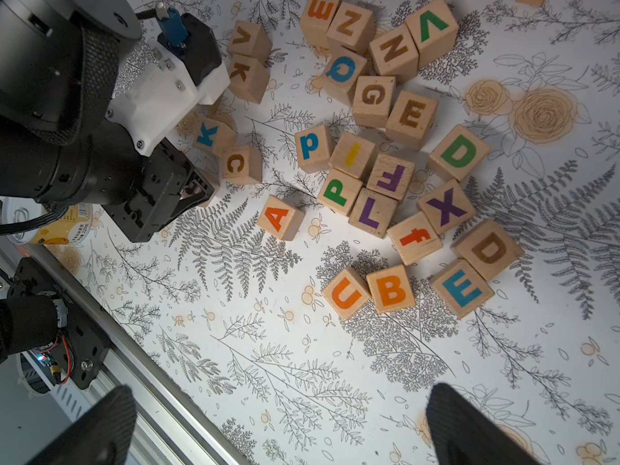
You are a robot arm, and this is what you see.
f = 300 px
(1) Would the fingertips move past the cube near (x=459, y=152) with the gripper advancing 30 centimetres? (Y/N)
Solution: Y.
(2) The camera is staying still. Which way should the plain-wood letter block near (x=459, y=286) move so it's centred from side to side in the photo?
Solution: Left.
(3) Without touching the camera, which way should the cube near (x=459, y=152) be moved sideways so that it's centred horizontally in the frame?
Solution: Left.
